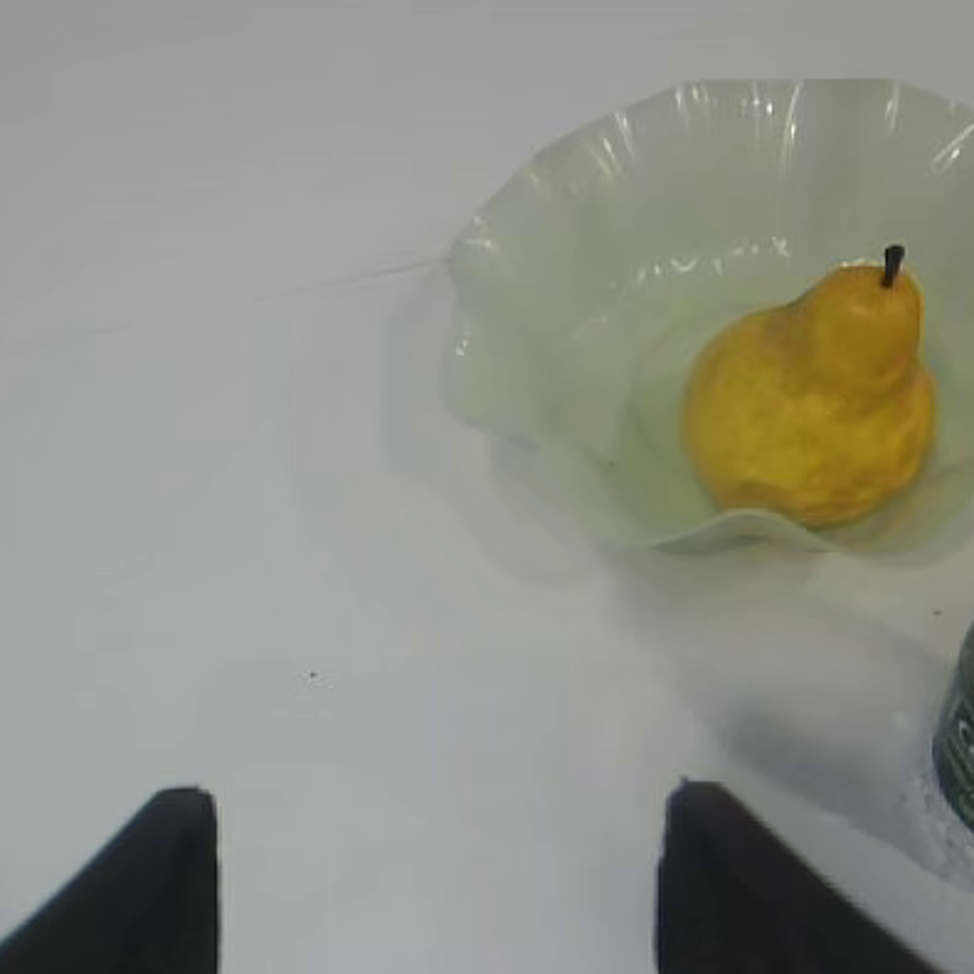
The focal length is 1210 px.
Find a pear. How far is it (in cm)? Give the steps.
Pixel: (810, 398)
Edges: (773, 307), (870, 512)
Apparent size = √((870 - 773)² + (512 - 307)²) = 227 px
True size ≈ 6.8 cm
Distance from the camera = focal length × true size / apparent size = 1210 × 6.8 / 227 = 36.2 cm
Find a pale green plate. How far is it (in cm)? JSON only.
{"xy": [560, 274], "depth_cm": 44.7}
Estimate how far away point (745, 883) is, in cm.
9.7
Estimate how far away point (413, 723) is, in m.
0.375
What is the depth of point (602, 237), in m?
0.457
